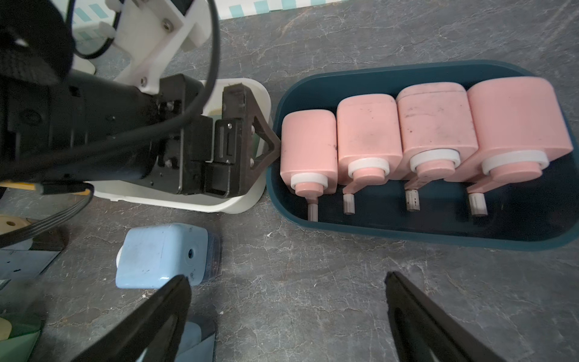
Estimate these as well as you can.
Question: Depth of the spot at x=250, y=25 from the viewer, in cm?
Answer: 41 cm

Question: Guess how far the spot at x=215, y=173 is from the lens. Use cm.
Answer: 13 cm

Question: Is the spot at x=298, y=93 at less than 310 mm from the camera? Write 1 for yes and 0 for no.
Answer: 1

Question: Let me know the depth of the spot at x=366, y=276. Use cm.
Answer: 21 cm

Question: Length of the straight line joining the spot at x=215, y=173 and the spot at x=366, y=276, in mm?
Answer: 182 mm

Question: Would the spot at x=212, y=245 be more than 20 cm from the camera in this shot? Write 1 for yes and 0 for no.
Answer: 1

